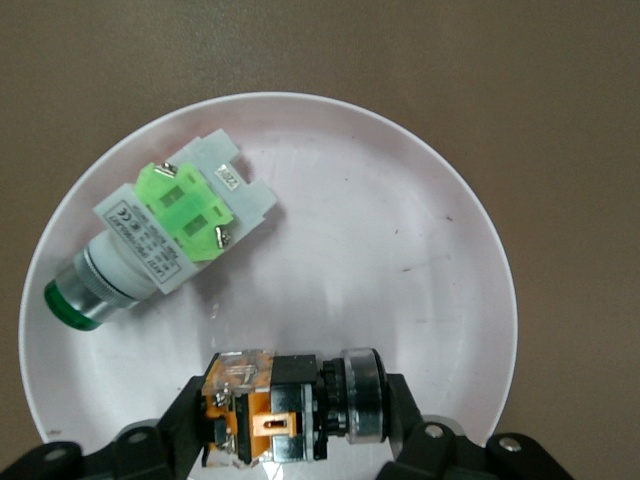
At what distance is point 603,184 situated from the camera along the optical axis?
169 millimetres

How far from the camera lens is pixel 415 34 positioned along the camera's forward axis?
156mm

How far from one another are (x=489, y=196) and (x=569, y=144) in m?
0.042

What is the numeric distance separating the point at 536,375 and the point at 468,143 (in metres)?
0.109

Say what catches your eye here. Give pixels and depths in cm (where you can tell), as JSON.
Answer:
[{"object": "clear-and-green component", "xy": [170, 225]}, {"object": "orange switch", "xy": [272, 413], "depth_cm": 12.8}, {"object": "pink plate", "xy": [400, 251], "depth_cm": 16.2}]

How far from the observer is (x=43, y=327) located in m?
0.140

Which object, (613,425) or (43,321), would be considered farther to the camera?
(613,425)

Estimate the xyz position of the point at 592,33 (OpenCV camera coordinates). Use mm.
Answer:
(113, -89, 162)

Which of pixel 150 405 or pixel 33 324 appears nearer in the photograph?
pixel 33 324

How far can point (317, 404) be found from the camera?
13.1 centimetres

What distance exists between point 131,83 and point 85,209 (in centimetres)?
5.3

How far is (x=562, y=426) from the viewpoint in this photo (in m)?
0.178

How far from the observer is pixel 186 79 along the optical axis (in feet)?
0.494

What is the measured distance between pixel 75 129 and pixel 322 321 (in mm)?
123

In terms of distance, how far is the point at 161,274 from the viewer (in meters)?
0.127

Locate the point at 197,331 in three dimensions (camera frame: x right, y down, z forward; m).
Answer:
(-0.051, 0.036, 0.158)

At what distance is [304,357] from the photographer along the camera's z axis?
14.9 cm

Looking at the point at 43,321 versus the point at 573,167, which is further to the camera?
the point at 573,167
